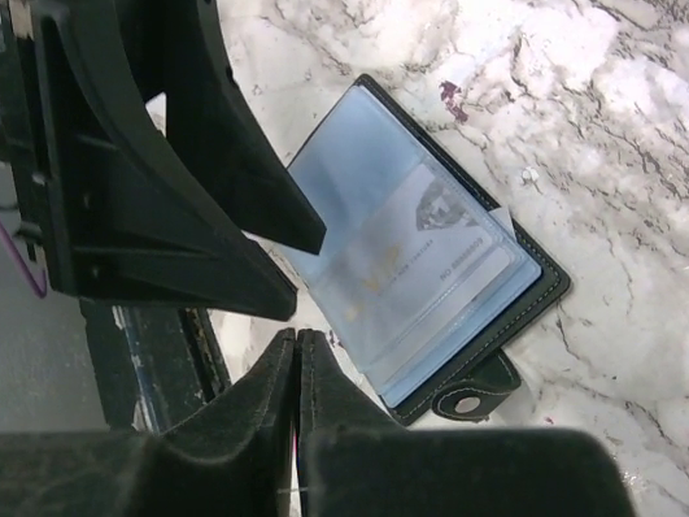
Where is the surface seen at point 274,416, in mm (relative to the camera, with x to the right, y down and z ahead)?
(-12, 26, 83)

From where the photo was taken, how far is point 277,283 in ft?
0.60

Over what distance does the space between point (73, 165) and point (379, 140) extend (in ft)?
0.50

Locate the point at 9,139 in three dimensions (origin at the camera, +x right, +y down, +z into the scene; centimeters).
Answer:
(-10.5, -3.7, 15.5)

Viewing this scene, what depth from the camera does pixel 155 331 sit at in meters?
0.38

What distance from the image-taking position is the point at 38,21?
126 mm

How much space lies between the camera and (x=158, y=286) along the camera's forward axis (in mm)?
187

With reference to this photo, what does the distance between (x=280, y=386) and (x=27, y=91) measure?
115mm

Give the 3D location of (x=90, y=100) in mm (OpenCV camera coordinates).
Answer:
(-69, -43, 136)

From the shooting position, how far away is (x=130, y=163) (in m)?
0.15

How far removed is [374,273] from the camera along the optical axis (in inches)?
9.84

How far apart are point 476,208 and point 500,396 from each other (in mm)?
80

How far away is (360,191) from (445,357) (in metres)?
0.10

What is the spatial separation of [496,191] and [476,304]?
52 millimetres

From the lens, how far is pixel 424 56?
261 millimetres

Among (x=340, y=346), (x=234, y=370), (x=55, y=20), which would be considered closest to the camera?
(x=55, y=20)

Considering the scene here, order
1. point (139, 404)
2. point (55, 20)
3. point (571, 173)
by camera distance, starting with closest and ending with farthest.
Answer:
point (55, 20)
point (571, 173)
point (139, 404)

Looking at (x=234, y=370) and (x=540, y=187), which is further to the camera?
(x=234, y=370)

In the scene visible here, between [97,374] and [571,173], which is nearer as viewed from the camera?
[571,173]

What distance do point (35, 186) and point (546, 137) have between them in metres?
0.20

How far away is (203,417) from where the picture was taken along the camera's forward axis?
0.08m

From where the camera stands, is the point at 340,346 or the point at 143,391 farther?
the point at 143,391

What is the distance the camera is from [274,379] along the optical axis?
0.10m
